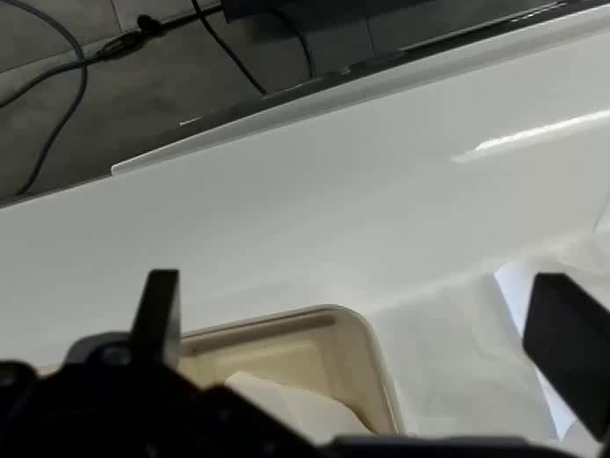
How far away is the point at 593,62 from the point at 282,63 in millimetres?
911

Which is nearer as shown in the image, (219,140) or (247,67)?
(219,140)

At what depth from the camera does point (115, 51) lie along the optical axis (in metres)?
1.233

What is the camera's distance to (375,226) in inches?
17.01

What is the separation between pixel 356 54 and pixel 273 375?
939 mm

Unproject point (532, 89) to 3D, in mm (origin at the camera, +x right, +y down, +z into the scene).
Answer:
(138, -85, 415)

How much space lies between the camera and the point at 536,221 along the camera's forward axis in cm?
43.2

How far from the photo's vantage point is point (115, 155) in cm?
127.5

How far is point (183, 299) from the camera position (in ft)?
1.450

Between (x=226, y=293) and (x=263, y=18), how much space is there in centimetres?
92.9

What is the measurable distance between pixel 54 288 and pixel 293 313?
17.0cm

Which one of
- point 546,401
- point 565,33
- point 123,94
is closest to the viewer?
point 565,33

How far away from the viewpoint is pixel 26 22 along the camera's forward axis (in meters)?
1.220

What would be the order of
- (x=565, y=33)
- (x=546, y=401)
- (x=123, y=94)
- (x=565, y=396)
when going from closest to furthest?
(x=565, y=396) → (x=565, y=33) → (x=546, y=401) → (x=123, y=94)

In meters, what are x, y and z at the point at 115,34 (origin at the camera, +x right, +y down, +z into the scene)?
(-0.370, -0.379, 1.228)

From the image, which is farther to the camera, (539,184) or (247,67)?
(247,67)

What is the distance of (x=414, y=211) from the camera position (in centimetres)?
43.0

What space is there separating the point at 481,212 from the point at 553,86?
0.087 metres

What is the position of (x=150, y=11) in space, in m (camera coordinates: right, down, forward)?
(-0.299, -0.419, 1.223)

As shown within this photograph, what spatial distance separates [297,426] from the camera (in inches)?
17.08

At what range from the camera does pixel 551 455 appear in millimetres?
98

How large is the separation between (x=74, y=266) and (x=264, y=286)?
0.133m

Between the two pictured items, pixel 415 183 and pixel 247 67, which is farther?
pixel 247 67
